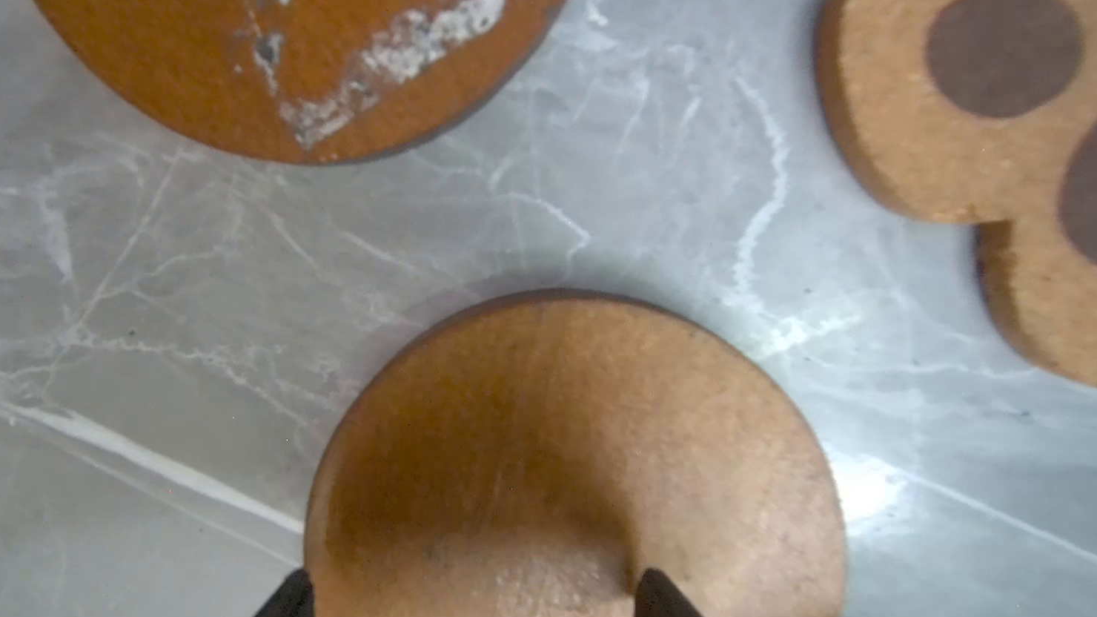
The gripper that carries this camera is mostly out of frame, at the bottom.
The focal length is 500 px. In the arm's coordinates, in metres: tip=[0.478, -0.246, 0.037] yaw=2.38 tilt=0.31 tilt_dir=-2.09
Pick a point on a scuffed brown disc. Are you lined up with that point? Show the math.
Scuffed brown disc: at (570, 447)
Where the gripper would land: (475, 572)
Gap right in the image: about 0.018 m
Gap up in the image: about 0.027 m
Image right, in the arm's axes = (cos(yaw), sin(yaw)) = (cos(2.38), sin(2.38)) = (-0.724, 0.690)
Image up, in the arm's axes = (-sin(yaw), cos(yaw)) = (-0.690, -0.724)
Move = gap right * image right + gap up * image up = 0.018 * (-0.724, 0.690) + 0.027 * (-0.690, -0.724) = (-0.032, -0.007) m
Target = tip + move = (0.478, -0.246) + (-0.032, -0.007) = (0.446, -0.253) m
Distance to move = sqrt((-0.032)^2 + (-0.007)^2) = 0.033 m
Lined up (within 0.02 m)? 0.033 >= 0.02, so no
